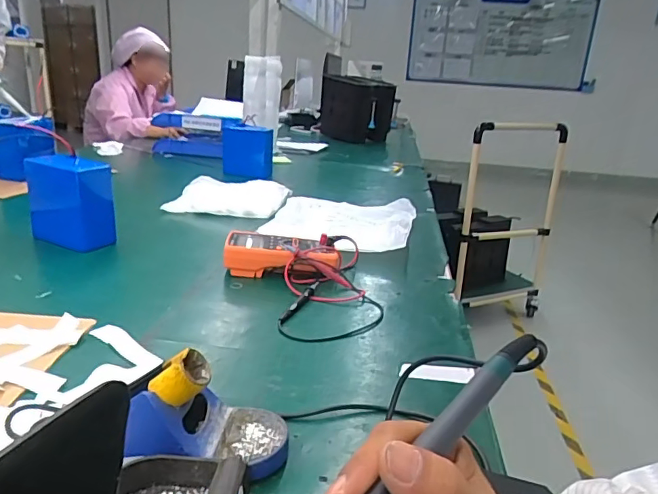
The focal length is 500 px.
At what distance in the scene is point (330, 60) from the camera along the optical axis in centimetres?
275.6

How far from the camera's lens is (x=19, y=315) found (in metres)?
0.617

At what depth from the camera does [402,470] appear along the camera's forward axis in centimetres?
20.1

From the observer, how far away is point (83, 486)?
290mm

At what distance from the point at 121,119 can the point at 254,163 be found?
66.0 centimetres

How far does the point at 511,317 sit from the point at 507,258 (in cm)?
25.8

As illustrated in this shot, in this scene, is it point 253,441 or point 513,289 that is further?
point 513,289

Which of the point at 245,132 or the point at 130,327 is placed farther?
the point at 245,132

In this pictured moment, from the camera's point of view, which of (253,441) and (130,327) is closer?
(253,441)

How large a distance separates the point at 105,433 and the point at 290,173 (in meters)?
1.317

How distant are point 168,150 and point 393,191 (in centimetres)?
73.2

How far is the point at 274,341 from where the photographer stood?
61.4 centimetres

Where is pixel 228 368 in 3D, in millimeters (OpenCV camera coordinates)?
(-110, 133, 548)

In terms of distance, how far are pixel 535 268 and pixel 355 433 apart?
6.248 ft

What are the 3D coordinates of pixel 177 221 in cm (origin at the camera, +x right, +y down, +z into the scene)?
(-32.0, -5.4, 105.9)

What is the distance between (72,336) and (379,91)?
6.026 ft

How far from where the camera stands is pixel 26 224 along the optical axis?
3.032 feet

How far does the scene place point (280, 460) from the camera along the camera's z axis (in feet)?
1.357

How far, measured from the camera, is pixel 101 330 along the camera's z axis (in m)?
0.601

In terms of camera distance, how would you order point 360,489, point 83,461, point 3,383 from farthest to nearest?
point 3,383 → point 83,461 → point 360,489

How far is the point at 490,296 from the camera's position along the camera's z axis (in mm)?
2033

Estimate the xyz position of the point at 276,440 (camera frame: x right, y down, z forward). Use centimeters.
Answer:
(-4.5, 16.7, 43.2)

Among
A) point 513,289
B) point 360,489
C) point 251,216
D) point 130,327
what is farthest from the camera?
point 513,289
